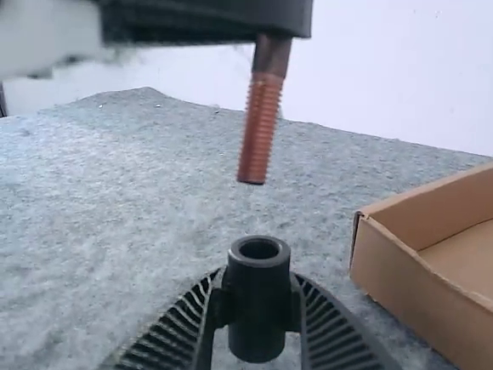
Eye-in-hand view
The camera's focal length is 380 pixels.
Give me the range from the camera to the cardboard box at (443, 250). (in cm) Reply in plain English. The distance between the lens and the cardboard box at (443, 250) is 23 centimetres.
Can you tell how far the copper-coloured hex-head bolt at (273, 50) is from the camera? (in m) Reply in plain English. Relative to the camera, the copper-coloured hex-head bolt at (273, 50) sits at a depth of 0.10 metres.
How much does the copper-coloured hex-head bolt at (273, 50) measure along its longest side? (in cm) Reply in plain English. Measured end to end, the copper-coloured hex-head bolt at (273, 50) is approximately 4 centimetres.
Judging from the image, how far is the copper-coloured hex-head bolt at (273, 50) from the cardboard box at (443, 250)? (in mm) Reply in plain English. The vector from the copper-coloured hex-head bolt at (273, 50) to the cardboard box at (443, 250) has a length of 175 millimetres.
